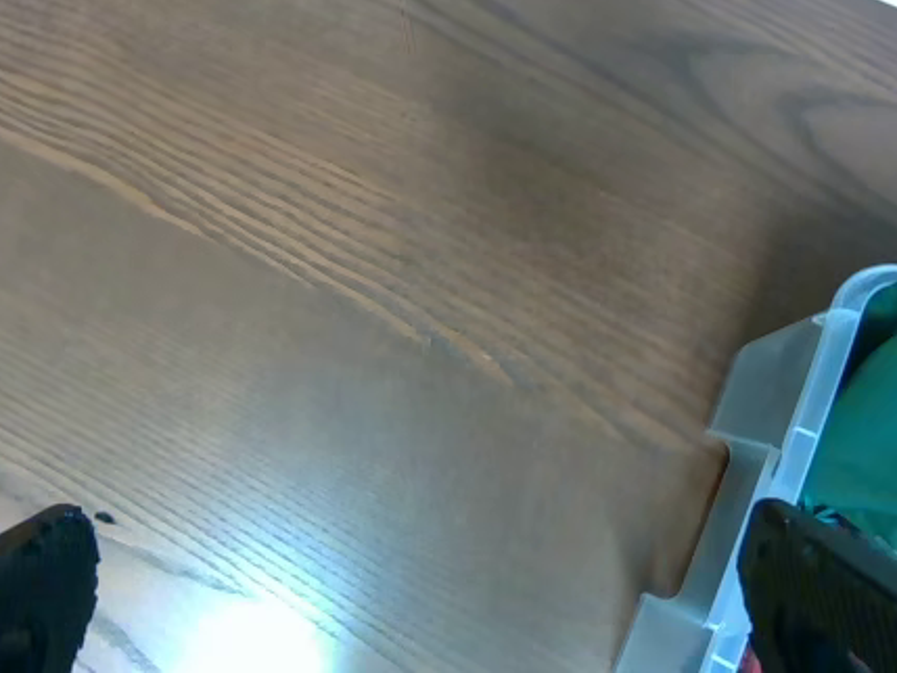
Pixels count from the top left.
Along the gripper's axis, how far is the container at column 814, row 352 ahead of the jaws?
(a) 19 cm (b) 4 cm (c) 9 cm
a
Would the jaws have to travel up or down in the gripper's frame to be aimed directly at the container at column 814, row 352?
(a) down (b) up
a
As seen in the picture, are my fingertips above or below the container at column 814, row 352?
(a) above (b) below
b
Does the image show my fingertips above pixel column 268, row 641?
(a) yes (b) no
a
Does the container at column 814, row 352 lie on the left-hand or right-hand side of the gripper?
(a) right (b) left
a
